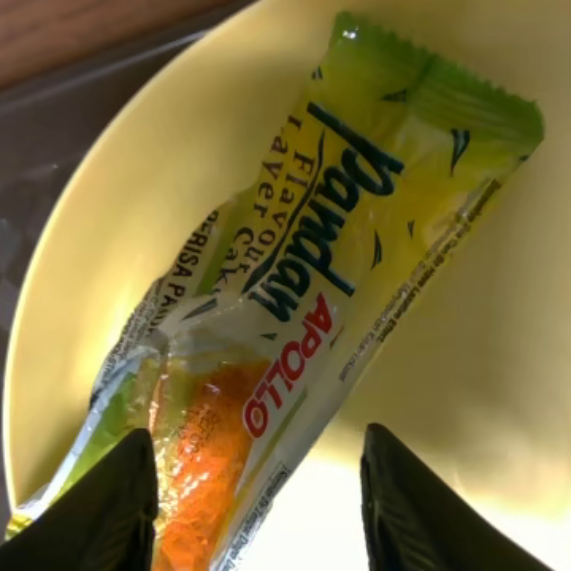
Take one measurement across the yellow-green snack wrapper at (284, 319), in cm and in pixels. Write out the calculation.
True size: about 3.7 cm
Edges: (202, 265), (360, 370)
Size in the image = sqrt((360 - 202)^2 + (370 - 265)^2) = 190 px
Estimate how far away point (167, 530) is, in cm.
11.2
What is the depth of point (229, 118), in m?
0.100
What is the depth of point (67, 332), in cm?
10.7
